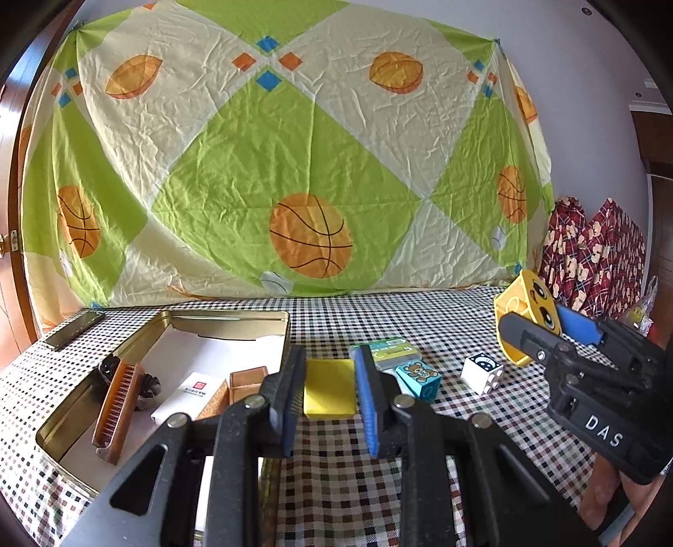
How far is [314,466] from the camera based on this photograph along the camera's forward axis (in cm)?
16.2

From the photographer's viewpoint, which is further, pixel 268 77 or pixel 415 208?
pixel 415 208

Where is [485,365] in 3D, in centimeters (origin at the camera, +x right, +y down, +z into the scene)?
(17.3, 8.6, 23.7)

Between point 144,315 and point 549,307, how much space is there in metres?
0.588

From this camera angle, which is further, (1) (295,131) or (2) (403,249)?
(2) (403,249)

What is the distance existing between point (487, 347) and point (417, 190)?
330mm

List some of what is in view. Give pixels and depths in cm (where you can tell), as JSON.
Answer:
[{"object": "flat yellow block", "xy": [329, 387], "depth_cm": 12.3}, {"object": "open gold tin", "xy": [236, 322], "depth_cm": 33.6}, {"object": "teal bear cube", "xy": [419, 377], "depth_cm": 23.0}, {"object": "white cube", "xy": [482, 373], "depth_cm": 23.1}, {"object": "brown comb", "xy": [118, 404]}, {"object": "phone", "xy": [74, 330]}]

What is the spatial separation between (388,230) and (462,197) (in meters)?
0.207

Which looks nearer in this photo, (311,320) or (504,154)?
(311,320)

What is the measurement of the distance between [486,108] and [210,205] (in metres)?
0.690

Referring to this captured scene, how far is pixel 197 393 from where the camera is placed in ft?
0.640

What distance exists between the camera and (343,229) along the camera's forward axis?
46.8 centimetres

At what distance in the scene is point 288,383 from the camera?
0.089 m

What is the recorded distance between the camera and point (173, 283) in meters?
0.445

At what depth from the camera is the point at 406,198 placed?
1.565ft

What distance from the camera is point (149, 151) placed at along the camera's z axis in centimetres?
33.6

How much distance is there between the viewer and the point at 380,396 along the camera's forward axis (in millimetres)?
82

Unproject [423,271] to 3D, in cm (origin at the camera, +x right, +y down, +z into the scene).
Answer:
(20.7, -3.6, 53.5)
